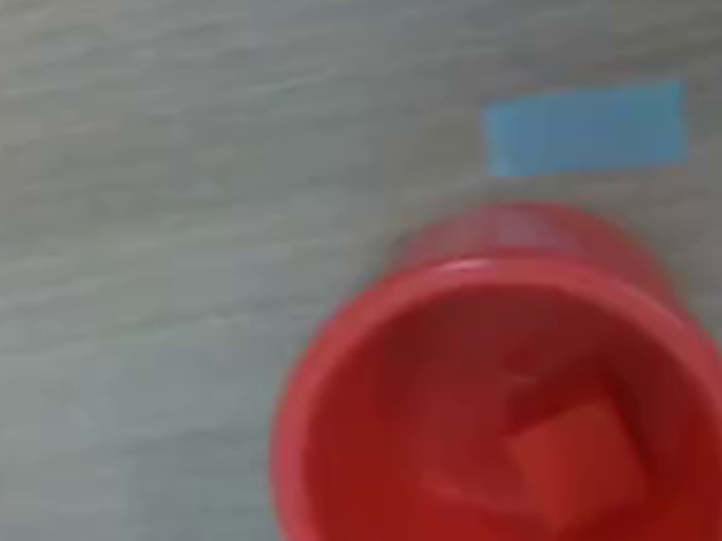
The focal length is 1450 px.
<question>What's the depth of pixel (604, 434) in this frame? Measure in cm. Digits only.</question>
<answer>31.7</answer>
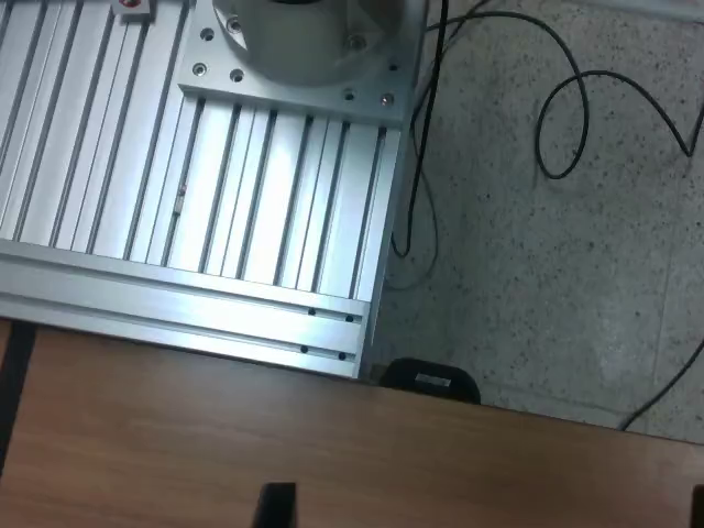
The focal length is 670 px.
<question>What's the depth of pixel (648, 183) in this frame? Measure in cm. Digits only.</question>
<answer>131.8</answer>
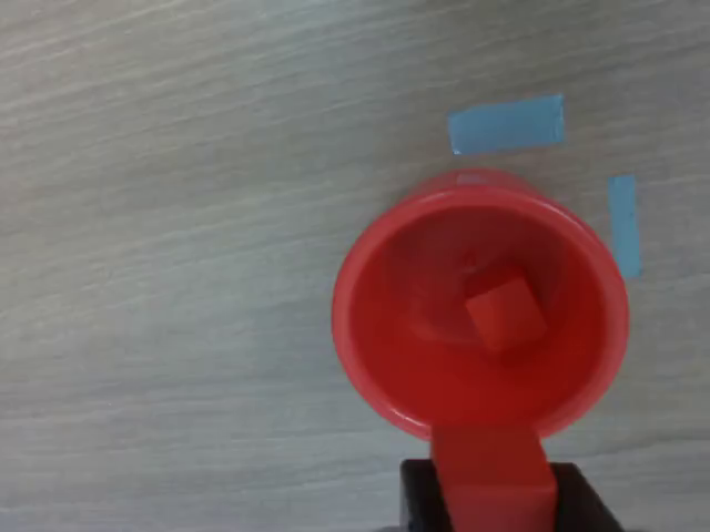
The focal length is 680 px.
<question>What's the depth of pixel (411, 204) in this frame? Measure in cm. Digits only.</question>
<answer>21.7</answer>
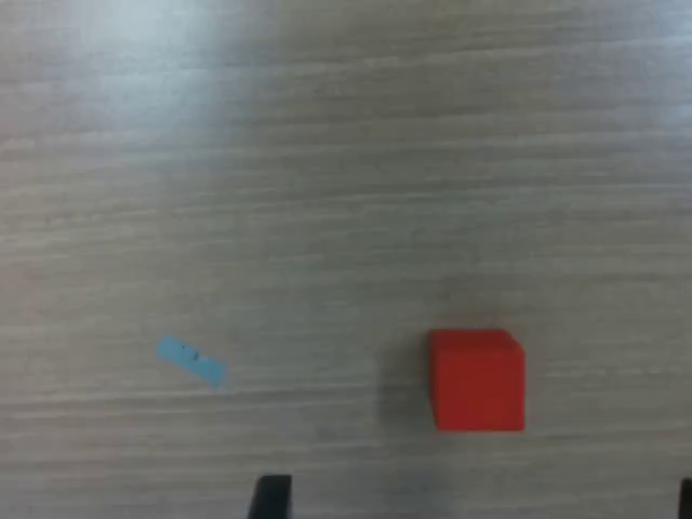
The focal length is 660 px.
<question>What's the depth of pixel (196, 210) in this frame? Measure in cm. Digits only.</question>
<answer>21.3</answer>
